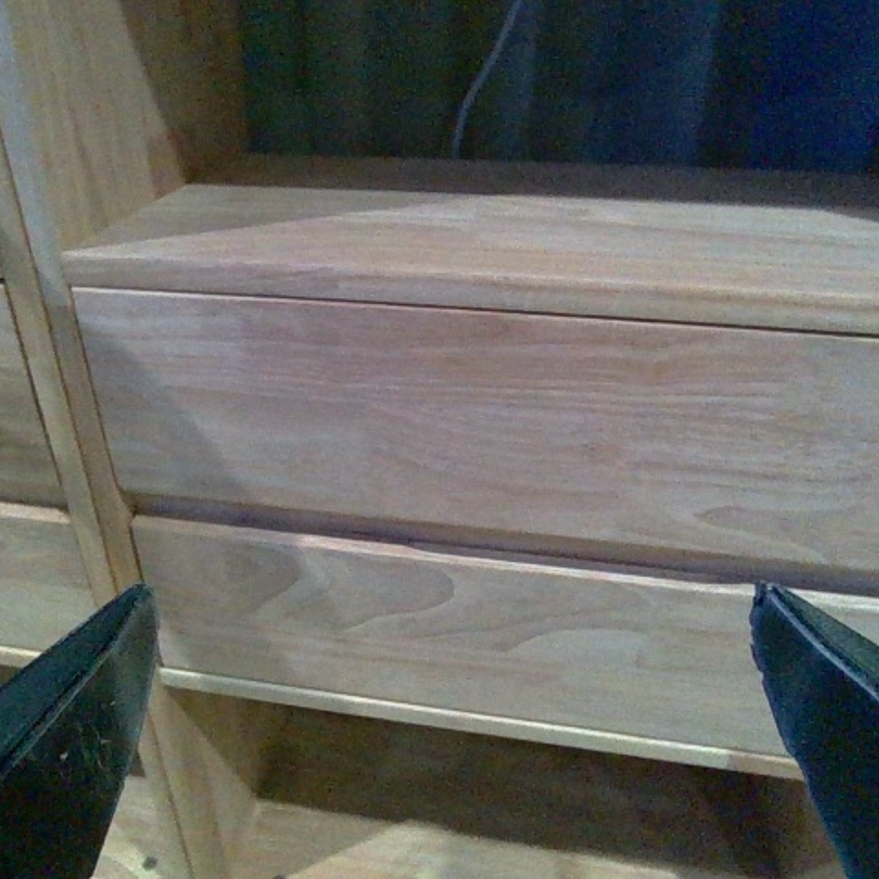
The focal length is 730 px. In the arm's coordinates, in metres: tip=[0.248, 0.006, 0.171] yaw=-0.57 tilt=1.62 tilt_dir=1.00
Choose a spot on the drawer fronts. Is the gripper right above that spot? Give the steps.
Drawer fronts: at (537, 422)
Where the gripper would land: (446, 787)
Offset right in the picture ≈ 0.064 m
Offset up in the picture ≈ 0.260 m
Picture right, in the arm's axes = (cos(yaw), sin(yaw)) = (cos(-0.57), sin(-0.57)) = (0.842, -0.540)
Picture up, in the arm's axes = (-sin(yaw), cos(yaw)) = (0.540, 0.842)
Move = offset right × picture right + offset up × picture up = 0.064 × (0.842, -0.540) + 0.260 × (0.540, 0.842) = (0.194, 0.184) m
Target = tip + move = (0.248, 0.006) + (0.194, 0.184) = (0.442, 0.190) m
Length of the move = √(0.194² + 0.184²) = 0.267 m
Lined up (within 0.02 m)? 0.267 ≥ 0.02, so no
